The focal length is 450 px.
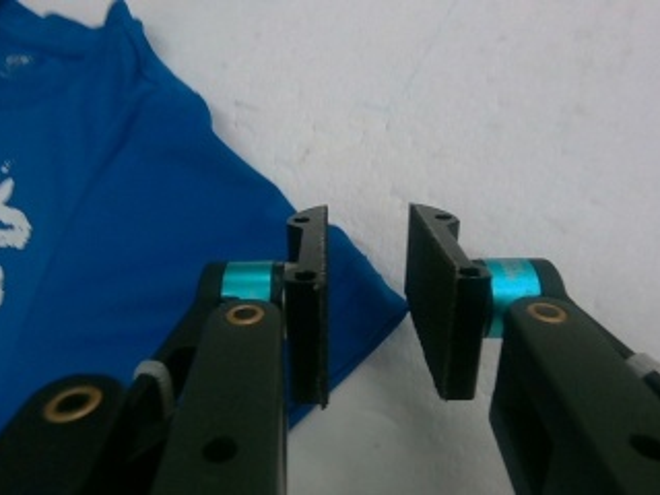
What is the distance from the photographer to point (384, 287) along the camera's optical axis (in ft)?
0.393

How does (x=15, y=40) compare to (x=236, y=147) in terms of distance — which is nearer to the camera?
(x=236, y=147)

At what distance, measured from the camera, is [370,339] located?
0.400ft

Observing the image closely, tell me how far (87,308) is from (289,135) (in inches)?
3.61

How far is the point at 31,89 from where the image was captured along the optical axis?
0.217 m

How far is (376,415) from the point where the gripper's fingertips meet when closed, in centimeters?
3.6

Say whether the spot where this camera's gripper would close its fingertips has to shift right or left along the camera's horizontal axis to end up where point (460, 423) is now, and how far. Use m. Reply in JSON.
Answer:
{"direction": "right", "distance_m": 0.024}

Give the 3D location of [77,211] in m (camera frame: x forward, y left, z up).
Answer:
(0.166, 0.095, 0.014)

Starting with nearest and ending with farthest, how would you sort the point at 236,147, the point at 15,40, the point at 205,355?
the point at 205,355, the point at 236,147, the point at 15,40

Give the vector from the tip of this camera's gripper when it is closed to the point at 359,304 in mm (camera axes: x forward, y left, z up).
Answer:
(6, -1, -9)

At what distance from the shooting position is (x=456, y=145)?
0.479 ft

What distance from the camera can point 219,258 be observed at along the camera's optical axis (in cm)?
14.0

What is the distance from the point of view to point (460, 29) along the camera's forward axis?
172 mm

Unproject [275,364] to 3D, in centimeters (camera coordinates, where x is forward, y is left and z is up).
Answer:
(6.0, 0.7, -1.6)

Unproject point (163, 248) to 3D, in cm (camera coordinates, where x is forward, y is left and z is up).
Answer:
(15.1, 5.6, 0.0)

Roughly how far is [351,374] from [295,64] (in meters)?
0.129

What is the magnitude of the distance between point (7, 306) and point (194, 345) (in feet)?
0.406

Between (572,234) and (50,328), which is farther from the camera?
(50,328)

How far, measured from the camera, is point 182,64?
0.204 meters

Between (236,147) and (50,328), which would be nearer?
(50,328)

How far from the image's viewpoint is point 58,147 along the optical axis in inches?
7.43

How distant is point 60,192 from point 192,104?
63mm

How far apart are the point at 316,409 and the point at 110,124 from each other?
0.144m

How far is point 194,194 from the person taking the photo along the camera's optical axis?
159 mm

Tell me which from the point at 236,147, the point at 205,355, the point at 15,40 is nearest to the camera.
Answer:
the point at 205,355

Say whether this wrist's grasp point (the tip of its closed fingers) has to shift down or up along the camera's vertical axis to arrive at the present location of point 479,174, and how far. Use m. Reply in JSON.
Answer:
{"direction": "up", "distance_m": 0.029}

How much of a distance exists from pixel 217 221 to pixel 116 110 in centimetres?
7.8
